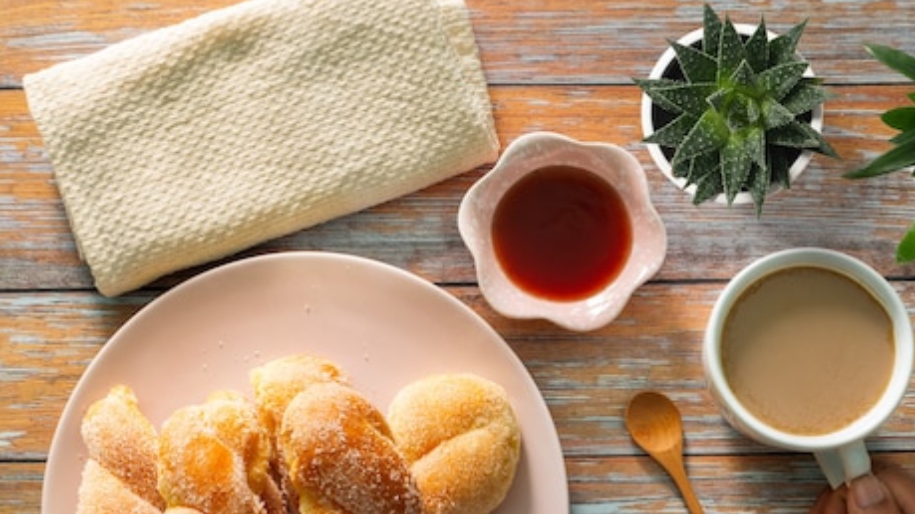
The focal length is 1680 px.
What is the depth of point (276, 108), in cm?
80.9
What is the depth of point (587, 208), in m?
0.805
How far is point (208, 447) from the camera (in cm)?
74.3
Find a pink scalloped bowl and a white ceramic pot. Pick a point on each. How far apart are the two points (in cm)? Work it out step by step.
Pink scalloped bowl: pixel (583, 160), depth ≈ 79.9 cm
White ceramic pot: pixel (652, 128), depth ≈ 78.8 cm
Offset in the image plane ≈ 3.5 cm
Depth offset = 79.9 − 78.8 = 1.1 cm
Distance = √(offset in the image plane² + depth offset²) = √(3.5² + 1.1²) = 3.7 cm
